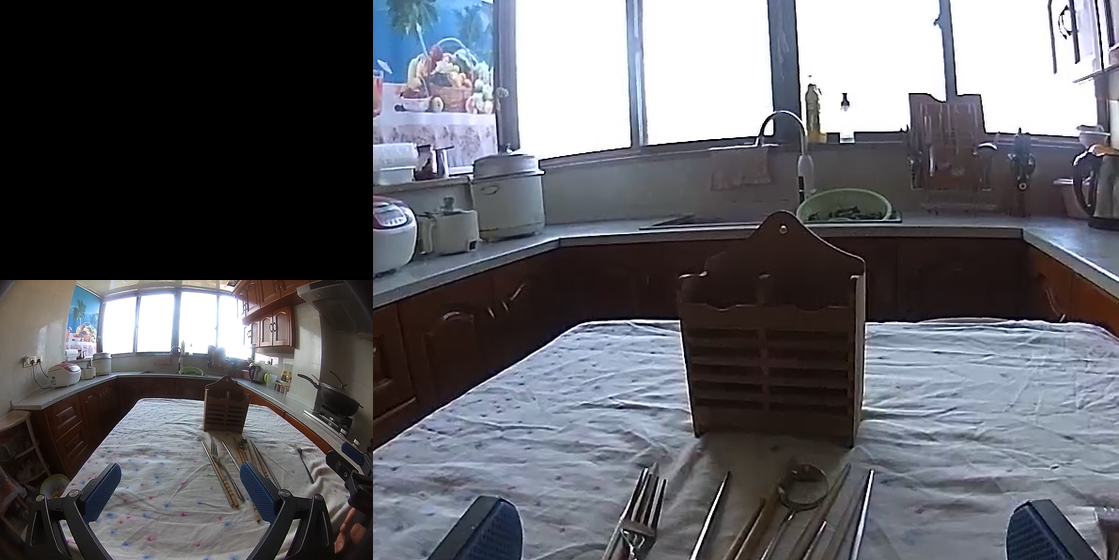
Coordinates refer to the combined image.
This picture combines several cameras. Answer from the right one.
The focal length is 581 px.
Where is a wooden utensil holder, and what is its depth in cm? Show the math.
Position in the image: (770, 334)
Edge pixels: (766, 434), (776, 213)
Apparent size = √((776 - 766)² + (434 - 213)²) = 221 px
Physical size ≈ 19.4 cm
Depth = focal length × physical size / apparent size = 581 × 19.4 / 221 = 51.0 cm
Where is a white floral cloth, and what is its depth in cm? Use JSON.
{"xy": [986, 439], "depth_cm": 45.8}
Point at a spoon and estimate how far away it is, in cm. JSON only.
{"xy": [798, 494], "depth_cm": 39.0}
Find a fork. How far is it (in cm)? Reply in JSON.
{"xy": [636, 545], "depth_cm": 34.6}
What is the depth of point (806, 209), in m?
1.923
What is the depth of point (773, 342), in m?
0.466
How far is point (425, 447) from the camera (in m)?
0.477
